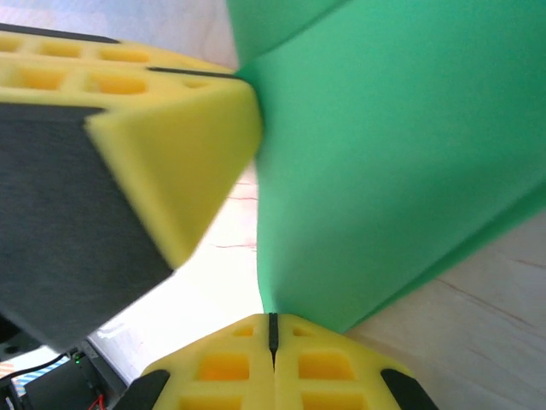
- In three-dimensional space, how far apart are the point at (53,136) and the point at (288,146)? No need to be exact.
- 5 cm
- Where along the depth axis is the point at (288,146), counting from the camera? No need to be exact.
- 8 cm
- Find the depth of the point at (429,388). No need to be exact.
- 7 cm
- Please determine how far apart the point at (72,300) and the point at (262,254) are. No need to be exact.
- 5 cm
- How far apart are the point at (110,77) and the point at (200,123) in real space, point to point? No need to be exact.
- 2 cm
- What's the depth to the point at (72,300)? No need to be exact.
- 6 cm
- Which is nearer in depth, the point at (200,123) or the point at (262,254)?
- the point at (200,123)
